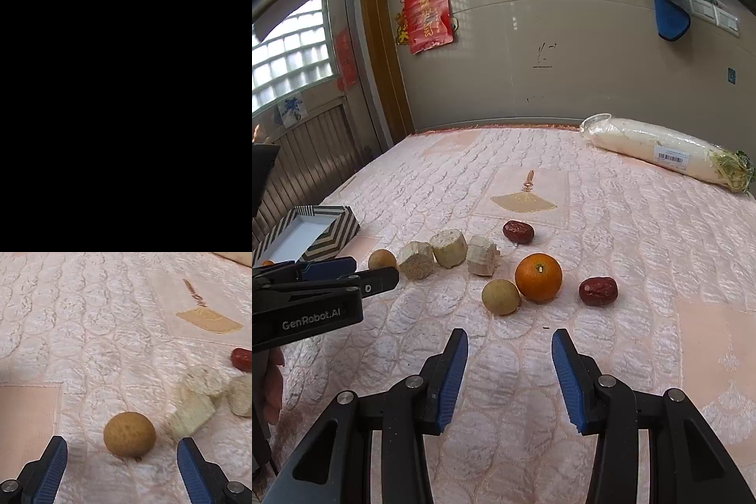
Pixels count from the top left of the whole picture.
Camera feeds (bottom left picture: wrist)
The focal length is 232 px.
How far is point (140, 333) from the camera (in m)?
0.195
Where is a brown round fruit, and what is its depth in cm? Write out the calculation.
Pixel: (129, 434)
Endpoints: (111, 453), (147, 418)
Size in pixels = √((147 - 111)² + (453 - 418)²) = 50 px
Real size ≈ 2.7 cm
Distance = focal length · real size / size in pixels = 232 · 2.7 / 50 = 12.5 cm
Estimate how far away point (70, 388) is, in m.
0.156
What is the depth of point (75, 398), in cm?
15.2
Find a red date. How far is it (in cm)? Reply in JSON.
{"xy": [245, 359], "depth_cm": 17.5}
